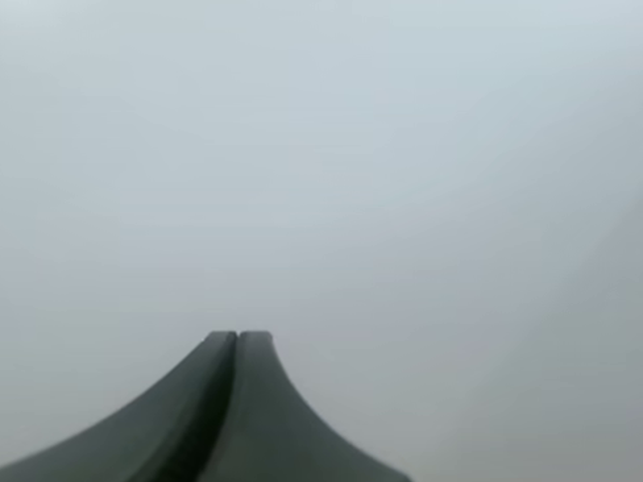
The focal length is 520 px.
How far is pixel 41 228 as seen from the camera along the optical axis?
488 millimetres

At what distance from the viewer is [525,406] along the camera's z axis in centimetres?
50.0

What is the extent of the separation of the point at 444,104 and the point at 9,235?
1.522 ft

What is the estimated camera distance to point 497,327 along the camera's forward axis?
1.682 feet

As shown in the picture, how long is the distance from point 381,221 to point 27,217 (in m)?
0.352

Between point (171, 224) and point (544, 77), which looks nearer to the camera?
point (171, 224)

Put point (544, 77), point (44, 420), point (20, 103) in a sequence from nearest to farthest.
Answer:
point (44, 420) < point (20, 103) < point (544, 77)

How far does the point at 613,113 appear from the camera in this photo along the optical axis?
571mm

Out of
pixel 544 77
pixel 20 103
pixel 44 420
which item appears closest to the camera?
pixel 44 420

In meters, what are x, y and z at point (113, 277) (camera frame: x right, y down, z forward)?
(-0.201, 0.035, 0.487)

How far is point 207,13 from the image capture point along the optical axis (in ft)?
1.800

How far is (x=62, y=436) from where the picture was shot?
0.455m

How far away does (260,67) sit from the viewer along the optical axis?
543mm

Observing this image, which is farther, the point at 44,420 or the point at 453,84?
the point at 453,84

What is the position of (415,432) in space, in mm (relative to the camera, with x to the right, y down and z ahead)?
(88, 180, 487)

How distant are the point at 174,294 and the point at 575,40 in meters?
0.518

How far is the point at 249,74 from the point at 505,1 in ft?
1.000

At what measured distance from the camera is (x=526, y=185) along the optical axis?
54.6 centimetres

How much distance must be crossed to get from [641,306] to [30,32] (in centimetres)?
69.5

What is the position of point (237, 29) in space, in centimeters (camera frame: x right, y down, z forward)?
(-9.1, -23.0, 54.9)

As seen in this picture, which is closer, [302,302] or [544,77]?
[302,302]

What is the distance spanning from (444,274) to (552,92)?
9.50 inches

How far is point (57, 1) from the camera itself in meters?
0.535
